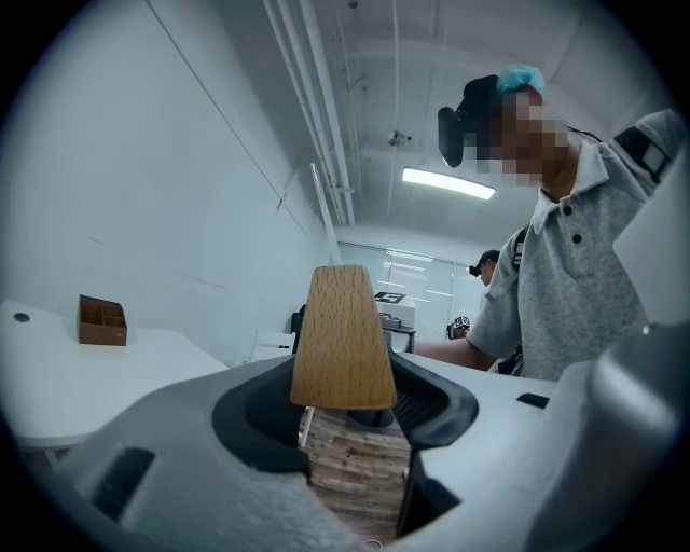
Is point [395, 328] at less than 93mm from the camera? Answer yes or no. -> No
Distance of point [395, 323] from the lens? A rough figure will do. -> About 19cm
